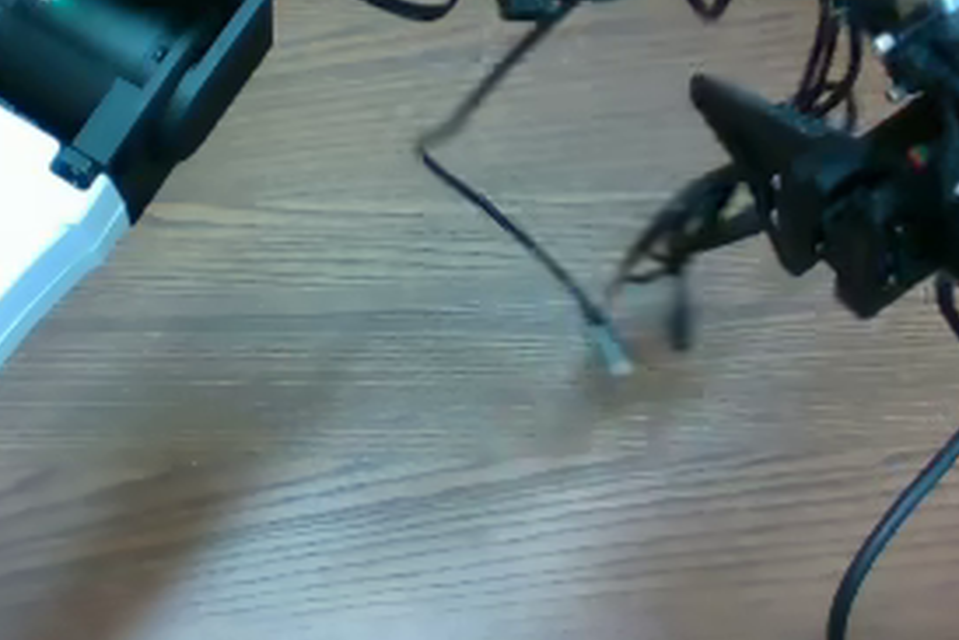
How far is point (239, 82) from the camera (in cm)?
47.4
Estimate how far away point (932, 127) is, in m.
0.525
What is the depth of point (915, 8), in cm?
56.8
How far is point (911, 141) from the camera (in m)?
0.524
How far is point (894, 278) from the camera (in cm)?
55.3
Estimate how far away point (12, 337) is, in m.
0.458
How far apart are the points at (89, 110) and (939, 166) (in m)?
0.280
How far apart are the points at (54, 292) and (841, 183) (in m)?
0.265
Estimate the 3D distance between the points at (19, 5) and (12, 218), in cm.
6.1
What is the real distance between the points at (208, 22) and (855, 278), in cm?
24.8
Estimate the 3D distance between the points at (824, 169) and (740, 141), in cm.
6.4
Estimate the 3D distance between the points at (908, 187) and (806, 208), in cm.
3.2
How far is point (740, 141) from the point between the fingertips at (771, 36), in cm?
4.5
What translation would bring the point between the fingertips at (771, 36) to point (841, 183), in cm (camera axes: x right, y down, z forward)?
0.0, 5.8, -7.1
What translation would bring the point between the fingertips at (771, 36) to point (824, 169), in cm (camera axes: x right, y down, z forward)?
-0.7, 5.4, -7.4
